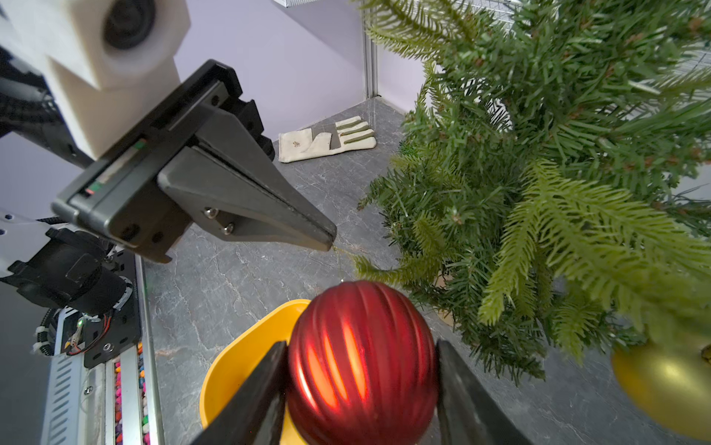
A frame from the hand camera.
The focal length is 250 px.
**Question:** Estimate how far the gold ornament near (648, 383) sits to the left or right of the gripper tips. Reply in plain English.
**Answer:** That's 6.6 inches to the right.

**Question:** What distance along the pointing axis separates the jaws from the gold ornament near (648, 383)? Reply in plain English.
**Answer:** 1.1 inches or so.

**Question:** Find the distance between the ribbed red bauble near (361, 396) and the camera. Reply in plain English.
**Answer:** It's about 2.7 inches away.

